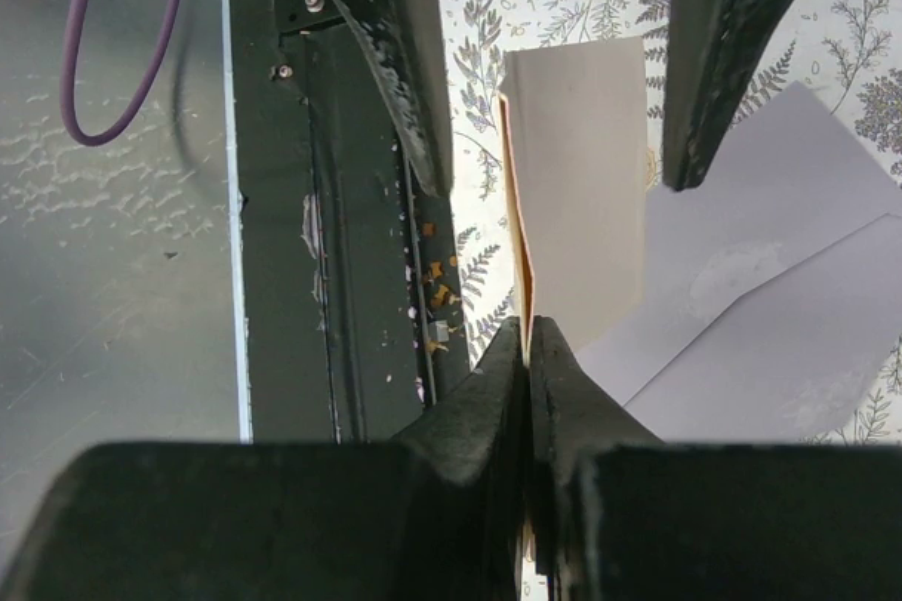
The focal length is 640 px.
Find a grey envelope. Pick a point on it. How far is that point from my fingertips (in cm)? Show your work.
Where the fingertips would meet: pixel (529, 332), depth ≈ 14.9 cm
Grey envelope: pixel (796, 252), depth ≈ 36.5 cm
Ahead = object depth - fingertip depth = 36.5 - 14.9 = 21.6 cm
Right of the fingertips ≈ 15.1 cm
Down from the fingertips ≈ -1.9 cm
Distance = √(ahead² + right² + down²) = √(21.6² + 15.1² + (-1.9)²) = 26.4 cm
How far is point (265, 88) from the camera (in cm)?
46.3
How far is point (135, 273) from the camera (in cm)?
45.8
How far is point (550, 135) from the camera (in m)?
0.170
